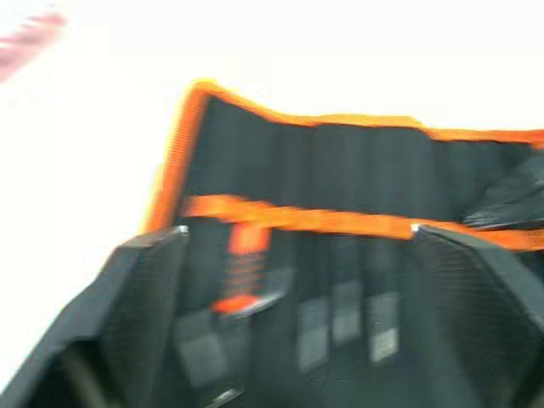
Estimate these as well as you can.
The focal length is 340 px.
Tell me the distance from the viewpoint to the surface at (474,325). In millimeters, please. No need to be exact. Close to 73 millimetres.
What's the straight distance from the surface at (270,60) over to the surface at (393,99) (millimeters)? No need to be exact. About 91 millimetres, straight-line.
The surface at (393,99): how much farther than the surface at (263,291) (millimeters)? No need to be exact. Just about 66 millimetres.
